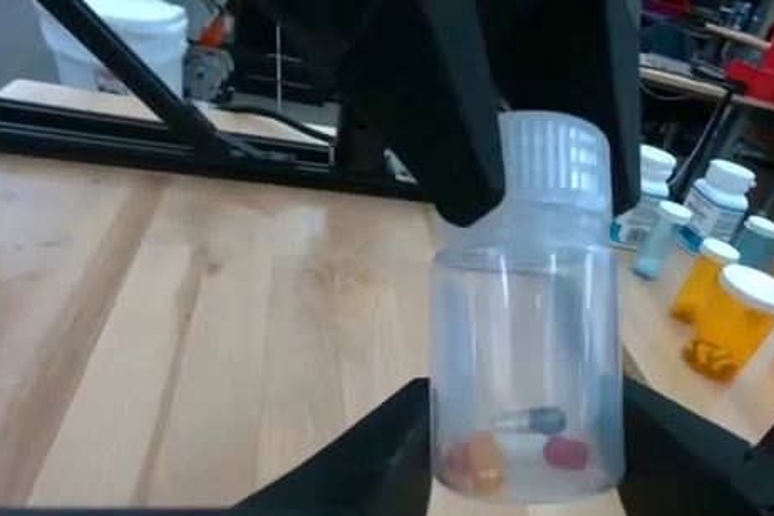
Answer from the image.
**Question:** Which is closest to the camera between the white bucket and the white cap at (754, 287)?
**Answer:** The closer one is the white cap.

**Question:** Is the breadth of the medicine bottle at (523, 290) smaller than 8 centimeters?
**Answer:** Yes.

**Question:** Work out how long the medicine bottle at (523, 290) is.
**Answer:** It's about 6.2 centimeters long.

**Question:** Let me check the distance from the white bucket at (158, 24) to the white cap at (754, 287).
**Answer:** I get 217.6 centimeters.

